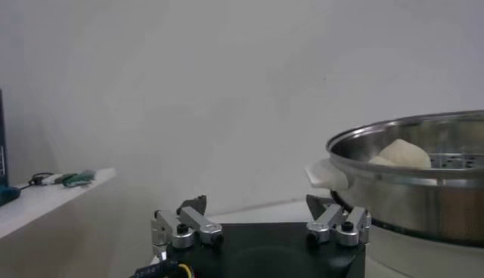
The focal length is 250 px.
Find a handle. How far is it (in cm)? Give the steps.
Pixel: (327, 177)
Endpoints: (311, 185), (340, 171)
Span in pixels = √((340 - 311)² + (185 - 171)²) = 32 px
Real span ≈ 4.2 cm
Depth = focal length · real span / span in pixels = 250 · 4.2 / 32 = 32.8 cm
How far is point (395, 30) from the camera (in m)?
0.627
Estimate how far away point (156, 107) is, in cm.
67.9
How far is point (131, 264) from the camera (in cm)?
77.3
